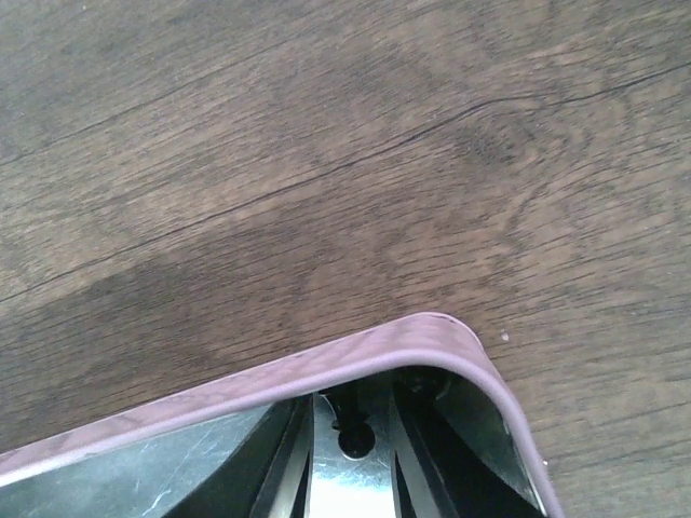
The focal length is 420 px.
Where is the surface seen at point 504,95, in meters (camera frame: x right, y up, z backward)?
(0.039, 0.040, -0.102)

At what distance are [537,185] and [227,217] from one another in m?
0.08

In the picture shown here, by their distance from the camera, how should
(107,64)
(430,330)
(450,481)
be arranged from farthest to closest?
1. (107,64)
2. (430,330)
3. (450,481)

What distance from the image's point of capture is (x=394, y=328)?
9.7cm

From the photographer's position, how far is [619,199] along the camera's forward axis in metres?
0.10

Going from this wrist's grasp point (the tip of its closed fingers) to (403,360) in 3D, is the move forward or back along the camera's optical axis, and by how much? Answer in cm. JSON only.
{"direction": "back", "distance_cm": 2.3}

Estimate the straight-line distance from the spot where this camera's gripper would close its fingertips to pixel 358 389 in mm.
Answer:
9

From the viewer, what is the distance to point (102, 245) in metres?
0.12

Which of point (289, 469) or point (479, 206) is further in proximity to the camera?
point (479, 206)

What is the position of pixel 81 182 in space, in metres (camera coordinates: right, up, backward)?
(-0.079, 0.023, -0.126)

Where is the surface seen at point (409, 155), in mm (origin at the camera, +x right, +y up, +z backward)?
(17, 26, -106)

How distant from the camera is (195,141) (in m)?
0.12

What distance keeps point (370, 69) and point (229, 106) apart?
40 millimetres

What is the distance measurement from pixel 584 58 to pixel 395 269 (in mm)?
67

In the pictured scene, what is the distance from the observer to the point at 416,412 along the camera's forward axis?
7.7cm

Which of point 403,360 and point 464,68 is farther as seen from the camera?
point 464,68

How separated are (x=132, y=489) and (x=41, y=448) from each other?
0.093ft

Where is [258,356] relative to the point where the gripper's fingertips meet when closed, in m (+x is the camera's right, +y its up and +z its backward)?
(-0.024, 0.008, -0.017)

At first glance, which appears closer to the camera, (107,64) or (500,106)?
(500,106)

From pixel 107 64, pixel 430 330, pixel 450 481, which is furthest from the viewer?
pixel 107 64

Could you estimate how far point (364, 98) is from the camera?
0.357 ft

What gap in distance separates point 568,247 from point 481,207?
2.2cm

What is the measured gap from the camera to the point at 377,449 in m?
0.10

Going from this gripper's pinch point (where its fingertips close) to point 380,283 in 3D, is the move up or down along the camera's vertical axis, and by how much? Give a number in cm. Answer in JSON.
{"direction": "up", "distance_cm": 2.8}

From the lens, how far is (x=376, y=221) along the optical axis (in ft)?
0.35

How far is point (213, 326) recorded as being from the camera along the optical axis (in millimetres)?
115

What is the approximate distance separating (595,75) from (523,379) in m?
0.07
